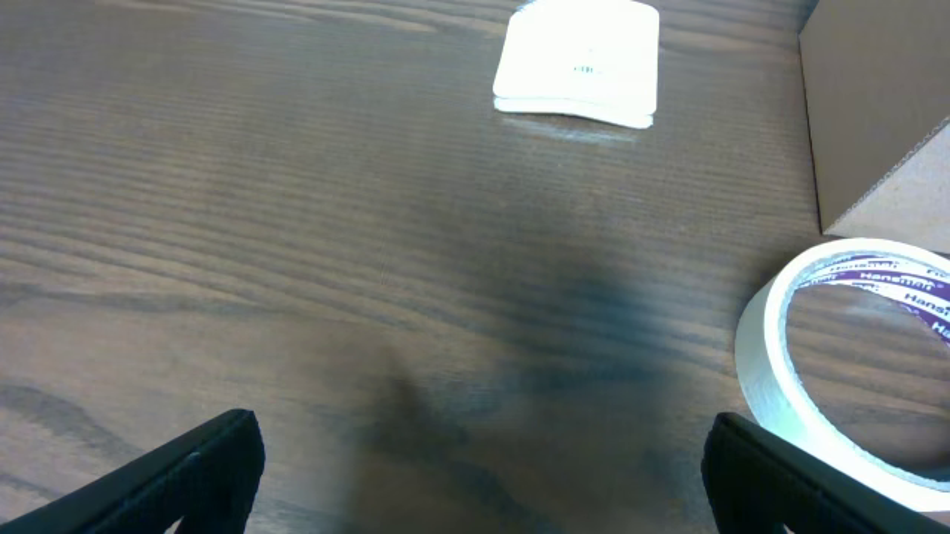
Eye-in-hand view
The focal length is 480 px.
How far apart sideways are the gripper tips and the tape roll, and in what direction?
Options: 153 millimeters to the right | 153 millimeters to the left
Answer: 153 millimeters to the right
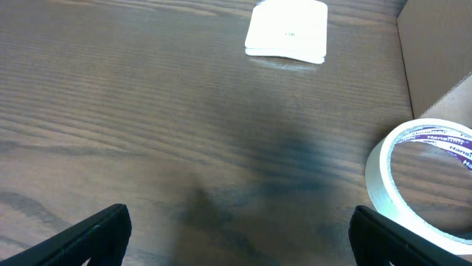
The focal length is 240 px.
How far apart sideways are the gripper tips and the tape roll, and in what direction?
Options: 153 millimeters to the left | 153 millimeters to the right
Answer: 153 millimeters to the right
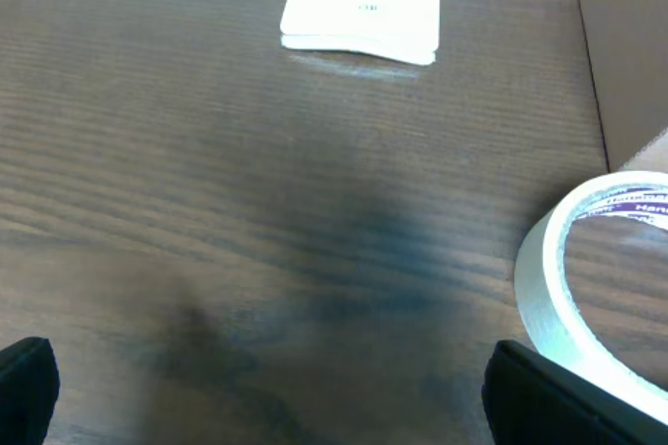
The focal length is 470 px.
How far apart sideways are the gripper tips and the tape roll, and in what direction?
Options: 154 millimeters to the right | 154 millimeters to the left
Answer: 154 millimeters to the right
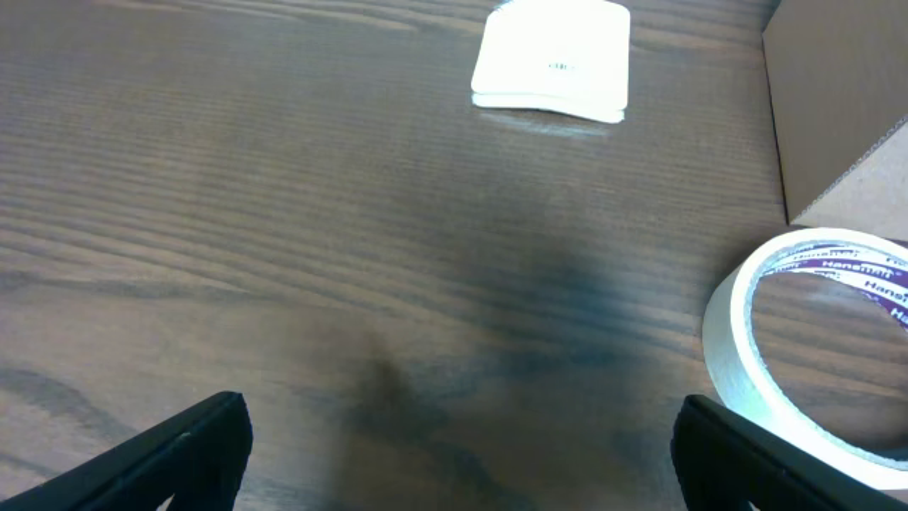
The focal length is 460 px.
How far apart sideways are the gripper tips and the tape roll, and in what direction?
Options: 153 millimeters to the right | 153 millimeters to the left
Answer: 153 millimeters to the right
